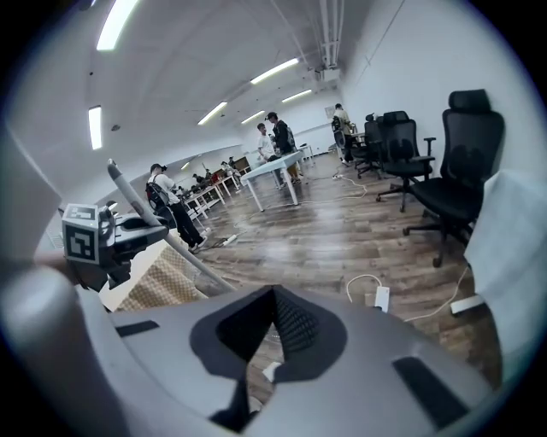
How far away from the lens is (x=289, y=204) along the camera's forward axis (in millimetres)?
2233

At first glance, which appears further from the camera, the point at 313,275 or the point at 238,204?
the point at 238,204

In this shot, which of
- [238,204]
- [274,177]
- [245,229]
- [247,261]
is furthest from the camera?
[238,204]

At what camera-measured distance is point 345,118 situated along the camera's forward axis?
2472 millimetres

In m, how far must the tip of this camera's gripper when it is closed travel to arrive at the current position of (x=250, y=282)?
1.154

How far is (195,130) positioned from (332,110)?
548.9cm

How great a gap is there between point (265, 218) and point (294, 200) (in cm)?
56.5

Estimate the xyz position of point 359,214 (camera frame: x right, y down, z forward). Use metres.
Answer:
(0.967, -0.084, 1.308)

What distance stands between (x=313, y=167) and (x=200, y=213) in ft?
13.791

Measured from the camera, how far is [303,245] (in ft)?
4.175

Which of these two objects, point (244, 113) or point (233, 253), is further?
point (244, 113)

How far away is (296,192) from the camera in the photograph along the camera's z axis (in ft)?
8.561

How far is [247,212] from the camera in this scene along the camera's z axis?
8.726 feet

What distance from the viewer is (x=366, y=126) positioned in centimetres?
212.9

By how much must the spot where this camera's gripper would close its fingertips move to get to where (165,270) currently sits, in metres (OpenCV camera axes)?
(-0.535, 0.186, 0.397)

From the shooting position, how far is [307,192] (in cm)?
238.8

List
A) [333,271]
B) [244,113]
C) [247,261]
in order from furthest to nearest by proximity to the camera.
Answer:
[244,113] > [247,261] > [333,271]

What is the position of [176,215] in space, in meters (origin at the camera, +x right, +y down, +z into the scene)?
(-1.582, -0.106, 1.785)

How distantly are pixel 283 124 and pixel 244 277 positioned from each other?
2.856m

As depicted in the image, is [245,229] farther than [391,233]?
Yes

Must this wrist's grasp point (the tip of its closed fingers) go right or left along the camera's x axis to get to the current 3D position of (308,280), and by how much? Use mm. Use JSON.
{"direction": "right", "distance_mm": 275}

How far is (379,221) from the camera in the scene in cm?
109.1

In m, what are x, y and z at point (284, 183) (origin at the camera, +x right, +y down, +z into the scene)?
(0.266, -1.039, 3.407)

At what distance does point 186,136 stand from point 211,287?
196.32 inches

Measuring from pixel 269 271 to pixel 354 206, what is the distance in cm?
127.1

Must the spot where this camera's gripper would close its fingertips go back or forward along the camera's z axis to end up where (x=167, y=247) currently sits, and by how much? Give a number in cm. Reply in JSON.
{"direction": "forward", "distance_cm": 47.6}

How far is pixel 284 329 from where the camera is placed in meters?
0.077
